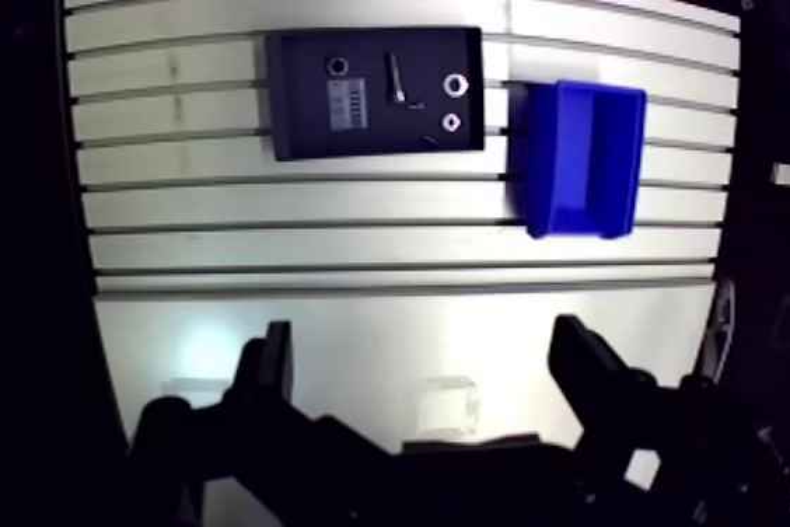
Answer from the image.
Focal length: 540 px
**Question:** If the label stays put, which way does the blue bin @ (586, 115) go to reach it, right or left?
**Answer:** Left

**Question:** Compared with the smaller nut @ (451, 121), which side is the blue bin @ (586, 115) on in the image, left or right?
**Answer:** Right

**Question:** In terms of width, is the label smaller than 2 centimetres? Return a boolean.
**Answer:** False

